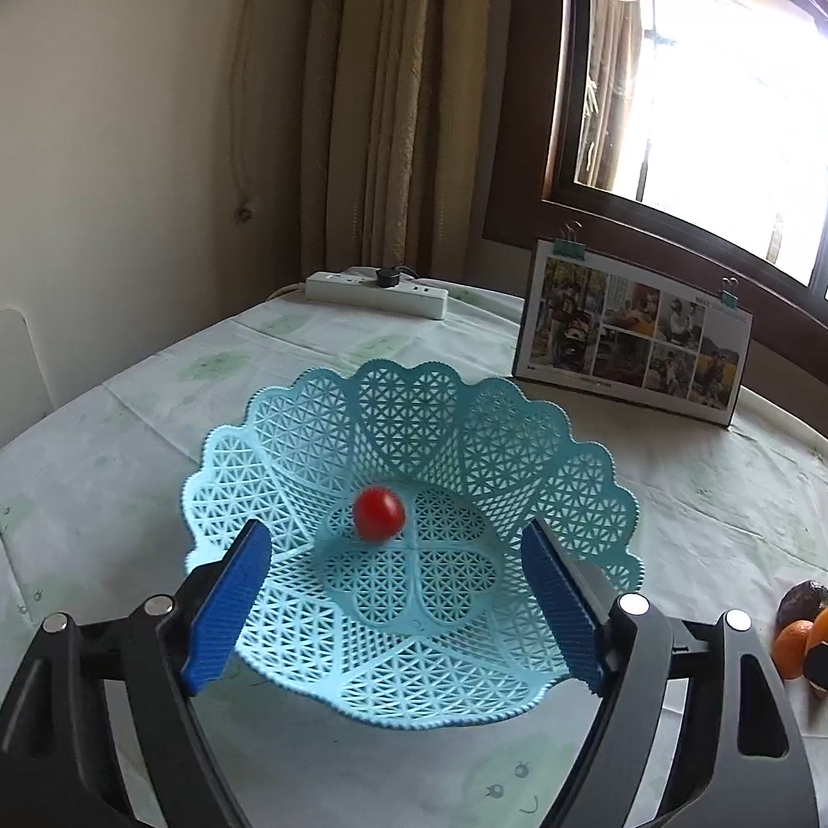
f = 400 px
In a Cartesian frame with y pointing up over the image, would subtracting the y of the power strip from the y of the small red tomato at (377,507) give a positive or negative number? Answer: negative
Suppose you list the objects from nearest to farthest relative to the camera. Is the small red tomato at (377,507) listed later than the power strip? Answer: no
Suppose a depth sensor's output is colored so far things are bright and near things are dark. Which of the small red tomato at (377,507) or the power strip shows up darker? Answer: the small red tomato
